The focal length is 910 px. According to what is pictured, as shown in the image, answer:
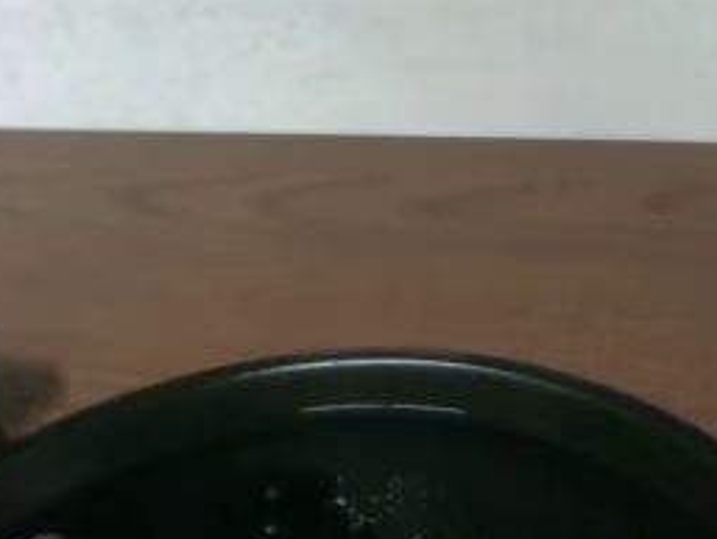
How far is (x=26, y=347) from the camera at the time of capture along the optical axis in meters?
0.458

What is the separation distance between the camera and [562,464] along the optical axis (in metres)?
0.330

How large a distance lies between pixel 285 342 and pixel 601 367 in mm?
148

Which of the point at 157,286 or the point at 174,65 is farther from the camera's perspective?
the point at 174,65

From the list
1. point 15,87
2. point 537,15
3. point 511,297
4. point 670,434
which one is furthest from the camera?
point 15,87

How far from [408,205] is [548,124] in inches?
4.71

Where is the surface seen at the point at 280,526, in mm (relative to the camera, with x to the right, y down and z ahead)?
(-26, 90, 326)

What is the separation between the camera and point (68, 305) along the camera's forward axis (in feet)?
1.600

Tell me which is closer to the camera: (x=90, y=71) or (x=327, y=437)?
(x=327, y=437)

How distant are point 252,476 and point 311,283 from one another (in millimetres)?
151

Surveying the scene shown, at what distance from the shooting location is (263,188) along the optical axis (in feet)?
1.917

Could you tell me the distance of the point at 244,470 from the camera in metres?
0.351

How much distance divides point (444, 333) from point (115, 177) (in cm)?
28.9

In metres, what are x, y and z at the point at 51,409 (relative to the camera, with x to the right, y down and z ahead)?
(-0.129, 0.060, 0.414)

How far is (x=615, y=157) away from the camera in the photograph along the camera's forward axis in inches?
22.55

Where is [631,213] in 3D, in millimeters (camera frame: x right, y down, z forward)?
(158, -32, 507)

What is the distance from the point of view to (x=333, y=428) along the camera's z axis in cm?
36.4

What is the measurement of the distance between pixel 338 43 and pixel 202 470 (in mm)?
335

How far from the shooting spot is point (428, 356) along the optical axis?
14.61 inches

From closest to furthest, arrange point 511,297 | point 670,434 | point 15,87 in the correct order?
point 670,434, point 511,297, point 15,87

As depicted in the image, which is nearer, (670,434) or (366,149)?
(670,434)

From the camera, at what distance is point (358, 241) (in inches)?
20.24

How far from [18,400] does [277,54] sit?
0.295m
